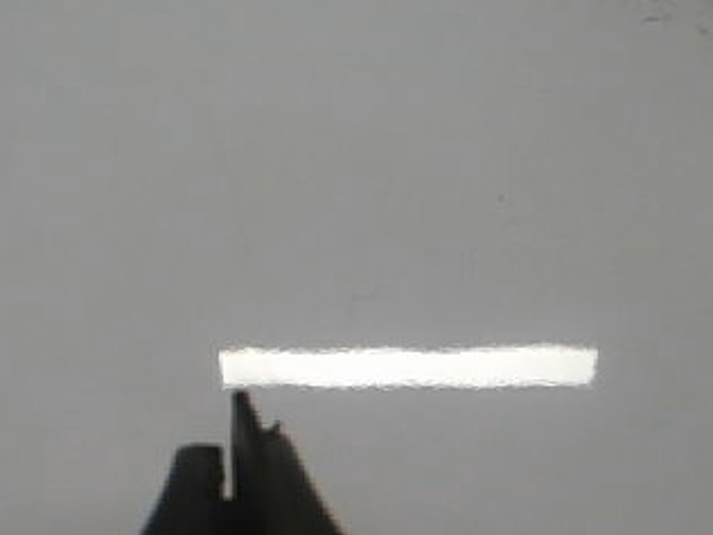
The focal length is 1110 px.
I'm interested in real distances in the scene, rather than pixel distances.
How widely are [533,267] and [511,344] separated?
25mm

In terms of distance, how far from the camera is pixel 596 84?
35.8 centimetres

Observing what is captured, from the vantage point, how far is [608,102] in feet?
1.172

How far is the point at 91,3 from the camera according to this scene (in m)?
0.357

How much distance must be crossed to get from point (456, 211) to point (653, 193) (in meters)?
0.059

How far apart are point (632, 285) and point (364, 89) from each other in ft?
0.332

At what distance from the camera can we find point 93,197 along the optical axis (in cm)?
34.8

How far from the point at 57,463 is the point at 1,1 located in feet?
0.500

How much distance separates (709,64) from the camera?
1.181 feet

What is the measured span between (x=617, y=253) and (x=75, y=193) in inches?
6.65

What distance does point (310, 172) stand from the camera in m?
0.351

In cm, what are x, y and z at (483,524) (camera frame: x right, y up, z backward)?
(3.7, -7.5, -33.9)

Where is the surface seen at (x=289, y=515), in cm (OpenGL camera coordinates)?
(-0.6, -2.1, -9.6)

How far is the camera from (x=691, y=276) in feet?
1.150

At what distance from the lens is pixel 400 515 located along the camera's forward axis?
0.339 meters

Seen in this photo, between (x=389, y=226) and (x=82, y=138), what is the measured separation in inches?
4.03

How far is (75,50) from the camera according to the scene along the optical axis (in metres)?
0.354

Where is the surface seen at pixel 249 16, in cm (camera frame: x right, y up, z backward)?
(-3.5, 8.2, -35.8)
